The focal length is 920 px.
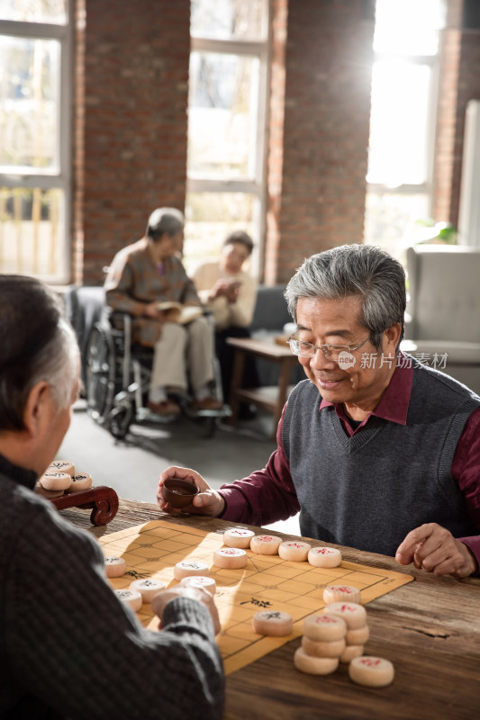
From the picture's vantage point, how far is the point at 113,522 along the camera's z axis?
1.79m

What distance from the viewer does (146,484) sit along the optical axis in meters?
4.74

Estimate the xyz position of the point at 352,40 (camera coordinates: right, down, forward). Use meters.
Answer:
(0.94, -2.66, 7.66)

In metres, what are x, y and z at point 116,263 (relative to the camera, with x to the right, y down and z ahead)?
(-0.79, -0.62, 5.93)

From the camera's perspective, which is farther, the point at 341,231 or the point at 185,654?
the point at 341,231

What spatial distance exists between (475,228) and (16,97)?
4.08m

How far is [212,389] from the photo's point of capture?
6035 millimetres

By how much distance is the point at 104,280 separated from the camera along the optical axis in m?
7.06

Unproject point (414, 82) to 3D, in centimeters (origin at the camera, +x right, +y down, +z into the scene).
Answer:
(159, -253, 838)

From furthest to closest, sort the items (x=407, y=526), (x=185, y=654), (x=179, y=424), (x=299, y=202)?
(x=299, y=202), (x=179, y=424), (x=407, y=526), (x=185, y=654)

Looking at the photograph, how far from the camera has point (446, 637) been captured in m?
1.31

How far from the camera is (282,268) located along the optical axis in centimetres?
776

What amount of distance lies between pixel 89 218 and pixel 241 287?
4.60ft

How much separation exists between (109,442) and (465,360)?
2.30 metres

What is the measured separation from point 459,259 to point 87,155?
9.37ft

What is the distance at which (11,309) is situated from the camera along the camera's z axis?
103 centimetres

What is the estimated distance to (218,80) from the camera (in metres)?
7.51

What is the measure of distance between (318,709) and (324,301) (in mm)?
886

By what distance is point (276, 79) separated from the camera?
759cm

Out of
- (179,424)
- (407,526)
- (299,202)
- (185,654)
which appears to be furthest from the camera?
(299,202)

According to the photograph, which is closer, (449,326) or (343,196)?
(449,326)

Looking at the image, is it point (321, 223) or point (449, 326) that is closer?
point (449, 326)

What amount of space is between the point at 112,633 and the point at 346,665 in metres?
0.38
